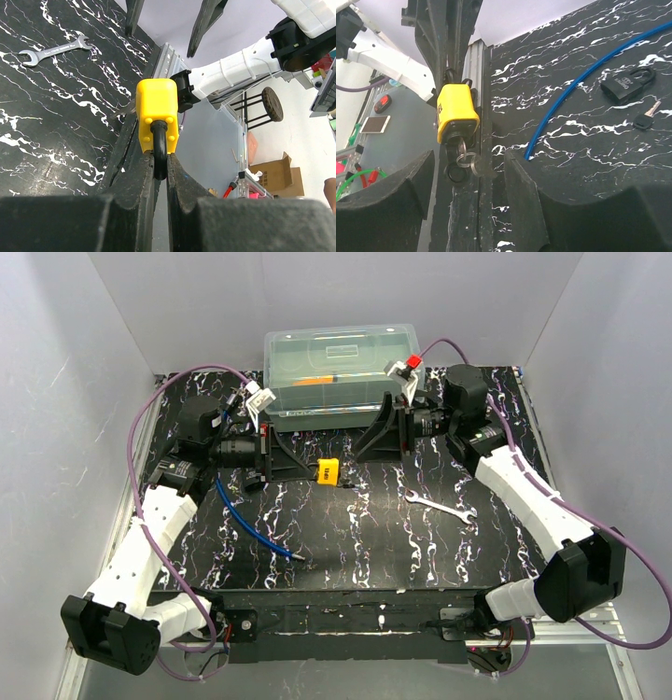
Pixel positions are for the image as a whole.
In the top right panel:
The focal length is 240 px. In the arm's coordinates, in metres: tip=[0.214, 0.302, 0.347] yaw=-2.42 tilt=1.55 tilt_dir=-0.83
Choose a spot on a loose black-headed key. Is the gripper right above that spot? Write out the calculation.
Loose black-headed key: at (645, 120)
Going straight down, the gripper lands at: (567, 244)
Offset right in the image ≈ 0.180 m
Offset up in the image ≈ 0.174 m
Image right, in the arm's axes = (cos(yaw), sin(yaw)) = (cos(-2.42), sin(-2.42)) = (-0.751, -0.661)
Image up, in the arm's axes = (-sin(yaw), cos(yaw)) = (0.661, -0.751)
Move = offset right × image right + offset up × image up = 0.180 × (-0.751, -0.661) + 0.174 × (0.661, -0.751) = (-0.020, -0.250) m
New position = tip + move = (0.214, 0.302) + (-0.020, -0.250) = (0.194, 0.052) m
Length of the move = √((-0.020)² + (-0.250)²) = 0.251 m
Lined up (within 0.02 m)? 0.251 ≥ 0.02, so no
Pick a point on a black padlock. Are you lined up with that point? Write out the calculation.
Black padlock: at (627, 85)
Going straight down, the gripper lands at: (567, 244)
Offset right in the image ≈ 0.179 m
Offset up in the image ≈ 0.242 m
Image right, in the arm's axes = (cos(yaw), sin(yaw)) = (cos(-2.42), sin(-2.42)) = (-0.751, -0.661)
Image up, in the arm's axes = (-sin(yaw), cos(yaw)) = (0.661, -0.751)
Move = offset right × image right + offset up × image up = 0.179 × (-0.751, -0.661) + 0.242 × (0.661, -0.751) = (0.026, -0.300) m
New position = tip + move = (0.214, 0.302) + (0.026, -0.300) = (0.240, 0.002) m
Length of the move = √(0.026² + (-0.300)²) = 0.301 m
Lined up (within 0.02 m)? 0.301 ≥ 0.02, so no
